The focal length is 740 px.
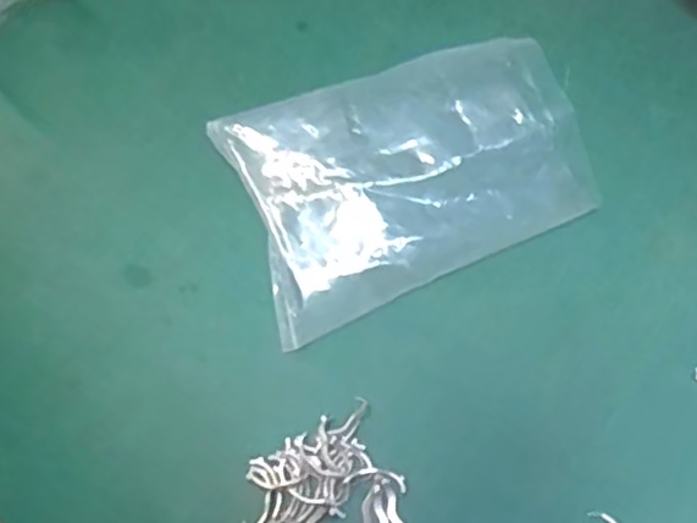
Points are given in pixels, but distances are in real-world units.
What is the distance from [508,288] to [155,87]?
0.263m

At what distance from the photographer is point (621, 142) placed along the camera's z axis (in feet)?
1.436

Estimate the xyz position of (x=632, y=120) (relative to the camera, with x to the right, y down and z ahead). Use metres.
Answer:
(0.177, -0.088, 0.445)

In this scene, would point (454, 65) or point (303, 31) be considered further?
point (303, 31)

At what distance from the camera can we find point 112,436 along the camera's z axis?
15.86 inches

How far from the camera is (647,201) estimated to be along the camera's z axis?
0.422 meters

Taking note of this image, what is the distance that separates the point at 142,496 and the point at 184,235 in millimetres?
143

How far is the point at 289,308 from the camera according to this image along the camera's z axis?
1.318 feet

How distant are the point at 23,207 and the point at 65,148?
4.5 cm

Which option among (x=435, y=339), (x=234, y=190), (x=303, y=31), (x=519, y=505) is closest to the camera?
(x=519, y=505)

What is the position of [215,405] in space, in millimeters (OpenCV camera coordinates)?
(-70, 76, 404)

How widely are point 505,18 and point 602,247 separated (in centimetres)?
18.3

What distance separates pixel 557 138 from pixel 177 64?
0.839 feet

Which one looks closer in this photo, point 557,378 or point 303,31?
point 557,378

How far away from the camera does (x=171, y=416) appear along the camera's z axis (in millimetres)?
404

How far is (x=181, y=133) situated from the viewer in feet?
1.538

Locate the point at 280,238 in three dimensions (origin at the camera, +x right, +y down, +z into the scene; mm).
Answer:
(-36, -12, 401)

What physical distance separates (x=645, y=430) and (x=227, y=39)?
359 millimetres

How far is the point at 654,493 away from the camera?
358mm

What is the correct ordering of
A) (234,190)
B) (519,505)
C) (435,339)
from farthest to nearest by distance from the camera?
(234,190) → (435,339) → (519,505)

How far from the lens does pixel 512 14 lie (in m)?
0.495

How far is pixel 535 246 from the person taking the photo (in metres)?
0.413
